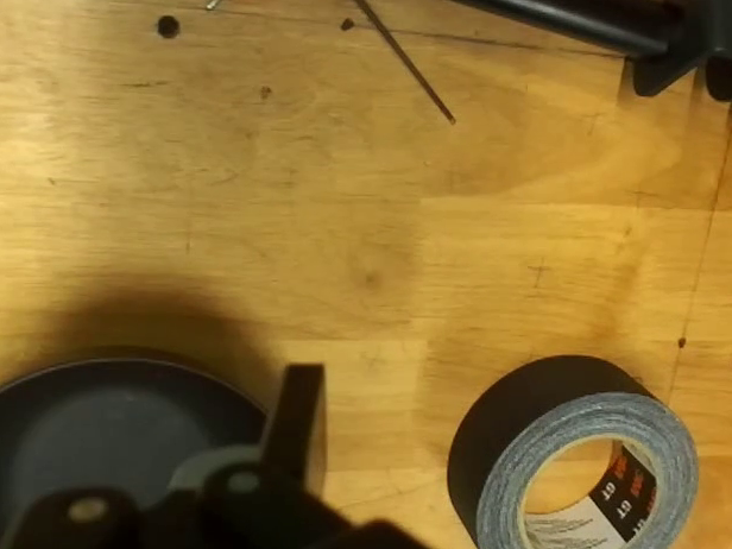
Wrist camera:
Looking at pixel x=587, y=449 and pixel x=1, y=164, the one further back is pixel x=587, y=449.
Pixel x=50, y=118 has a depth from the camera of 37.5 centimeters.
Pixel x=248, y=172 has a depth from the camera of 40.2 centimeters.
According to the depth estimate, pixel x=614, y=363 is 48.6 centimeters from the camera.
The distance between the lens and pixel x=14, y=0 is 35.8 centimeters.
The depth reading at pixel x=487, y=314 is 45.6 centimeters.
